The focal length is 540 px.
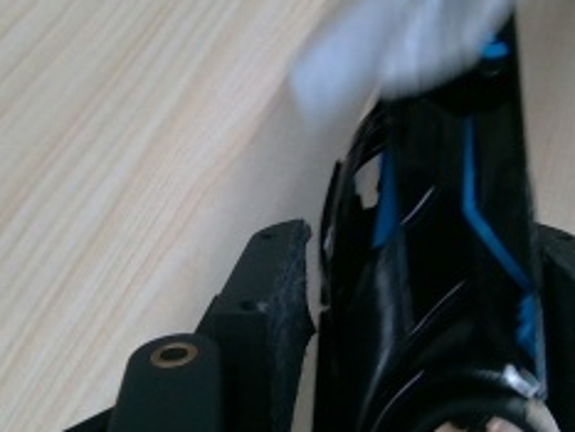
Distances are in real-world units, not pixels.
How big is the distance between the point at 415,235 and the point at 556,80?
118mm

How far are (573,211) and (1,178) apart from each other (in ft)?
0.572

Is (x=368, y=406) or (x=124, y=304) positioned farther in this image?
(x=124, y=304)

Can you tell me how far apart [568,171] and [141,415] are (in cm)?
13.7

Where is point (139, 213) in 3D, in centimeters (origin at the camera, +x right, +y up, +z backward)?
(-4.3, 0.1, -16.6)

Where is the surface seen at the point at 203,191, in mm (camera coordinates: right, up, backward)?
(-24, 7, -166)

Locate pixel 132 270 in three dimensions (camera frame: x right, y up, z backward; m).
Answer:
(-0.043, -0.015, -0.158)

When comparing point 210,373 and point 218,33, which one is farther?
point 218,33

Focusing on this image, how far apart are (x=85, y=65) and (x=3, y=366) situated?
10.4 centimetres

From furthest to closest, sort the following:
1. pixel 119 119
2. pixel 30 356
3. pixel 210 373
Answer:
pixel 119 119 > pixel 30 356 > pixel 210 373

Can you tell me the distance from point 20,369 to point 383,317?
0.117 metres

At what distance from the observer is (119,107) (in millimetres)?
187

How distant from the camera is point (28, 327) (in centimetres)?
15.6

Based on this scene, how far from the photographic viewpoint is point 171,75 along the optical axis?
0.624 feet

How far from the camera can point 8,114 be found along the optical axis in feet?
0.637

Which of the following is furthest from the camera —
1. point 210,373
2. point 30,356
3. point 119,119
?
point 119,119

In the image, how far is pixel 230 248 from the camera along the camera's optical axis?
0.156m

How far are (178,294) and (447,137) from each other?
95 millimetres

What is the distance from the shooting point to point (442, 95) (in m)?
0.085

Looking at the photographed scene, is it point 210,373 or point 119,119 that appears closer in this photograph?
point 210,373

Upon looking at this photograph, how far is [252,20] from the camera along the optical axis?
0.196m

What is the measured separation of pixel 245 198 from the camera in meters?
0.162

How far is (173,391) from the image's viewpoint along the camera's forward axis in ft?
0.203
